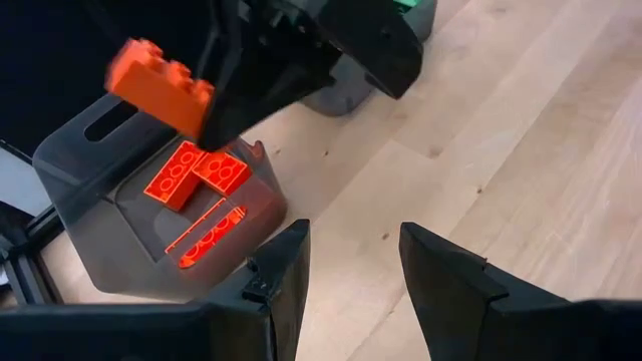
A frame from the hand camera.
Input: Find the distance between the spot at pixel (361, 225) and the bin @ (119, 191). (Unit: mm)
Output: 261
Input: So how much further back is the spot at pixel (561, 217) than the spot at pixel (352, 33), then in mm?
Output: 133
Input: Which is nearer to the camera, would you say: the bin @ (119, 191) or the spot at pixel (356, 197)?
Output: spot at pixel (356, 197)
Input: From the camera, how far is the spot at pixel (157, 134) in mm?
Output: 352
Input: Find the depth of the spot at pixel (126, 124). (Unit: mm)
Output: 322
